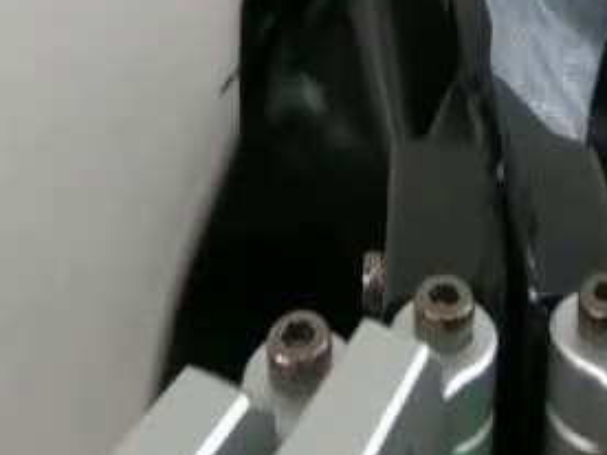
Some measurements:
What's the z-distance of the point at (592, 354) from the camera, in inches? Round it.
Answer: ~3 in
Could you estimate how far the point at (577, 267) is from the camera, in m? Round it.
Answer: ~0.09 m
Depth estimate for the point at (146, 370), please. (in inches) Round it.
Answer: ~17 in
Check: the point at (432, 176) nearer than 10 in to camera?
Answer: yes
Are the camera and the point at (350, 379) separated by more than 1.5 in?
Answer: yes
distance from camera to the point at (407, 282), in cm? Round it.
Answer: ~10 cm
